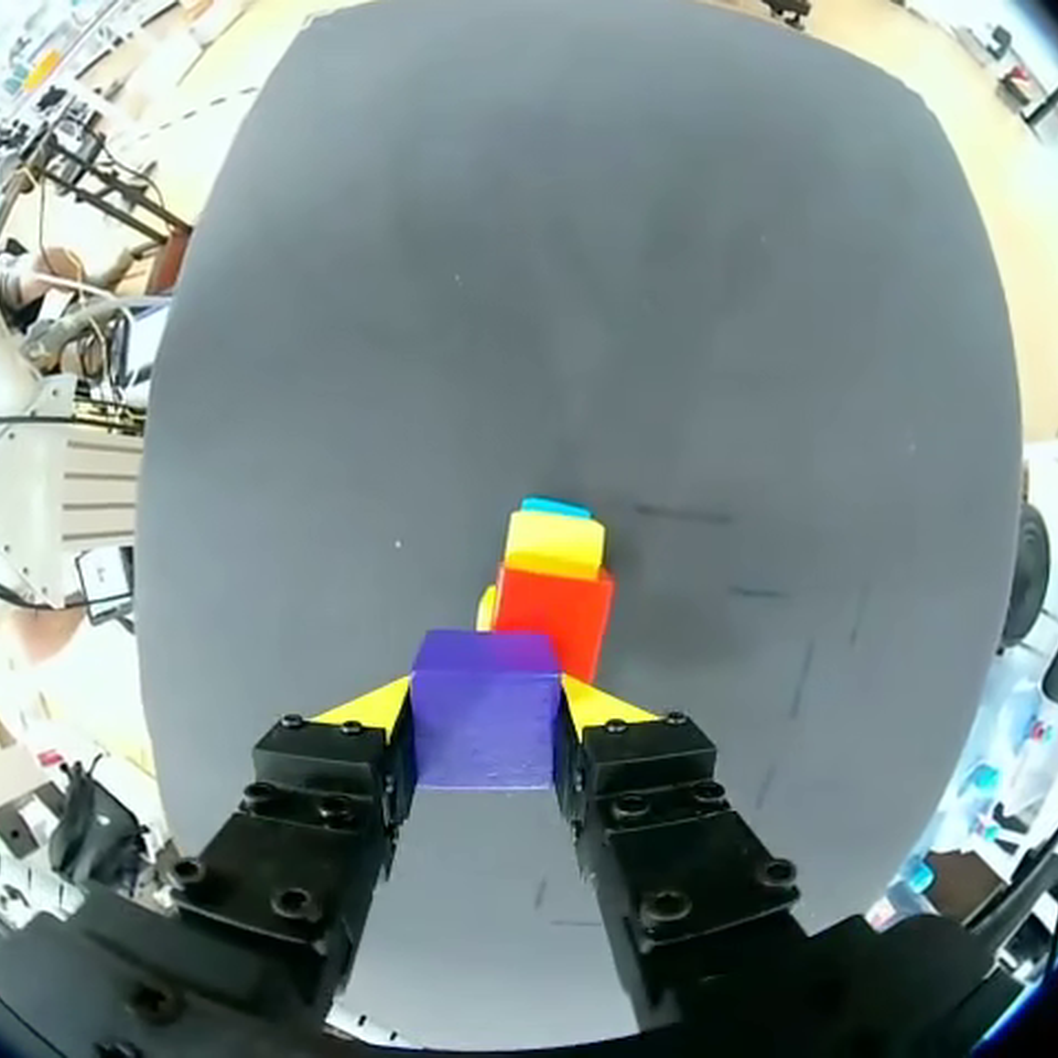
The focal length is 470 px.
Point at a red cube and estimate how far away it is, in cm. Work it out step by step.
Pixel: (554, 620)
Edge pixels: (496, 615), (605, 628)
Apparent span = √((605 - 496)² + (628 - 615)²) = 110 px
True span ≈ 2.9 cm
Distance = focal length · true span / apparent span = 470 · 2.9 / 110 = 12.4 cm
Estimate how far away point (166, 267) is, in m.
1.07
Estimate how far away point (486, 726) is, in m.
0.09
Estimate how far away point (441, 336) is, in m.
0.24
